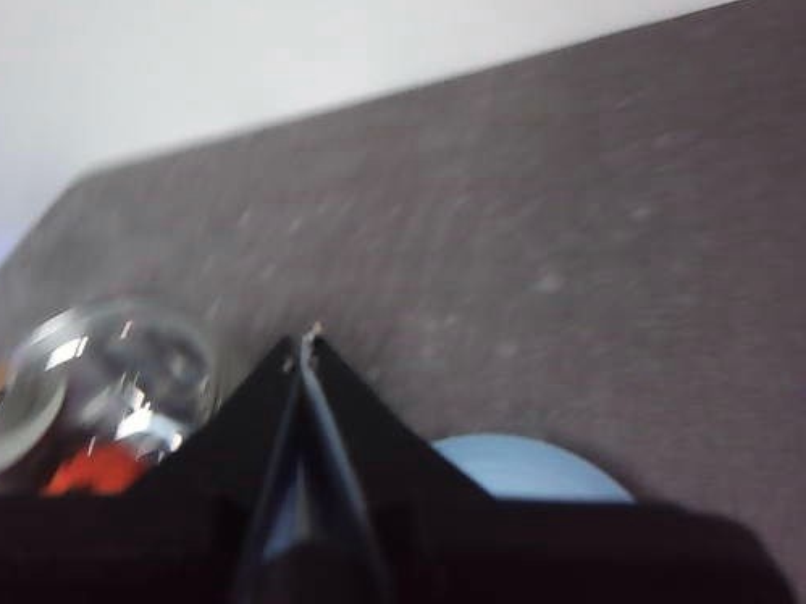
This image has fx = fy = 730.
(1) If the two vertical halves of the frame changed places, would the part of the plate located at x=530, y=470 be found to the left of the centre line?
Solution: Yes
(2) Would the steamer located at x=81, y=401 sit on the right once the photo is rotated through 180 degrees?
Solution: Yes
(3) With the gripper at the image centre, which of its sides is more likely to bump the orange-red pumpkin located at x=91, y=477, left or right?
Solution: Left
(4) Does the plate located at x=530, y=470 appear somewhere other than right of the photo's centre?
Solution: No
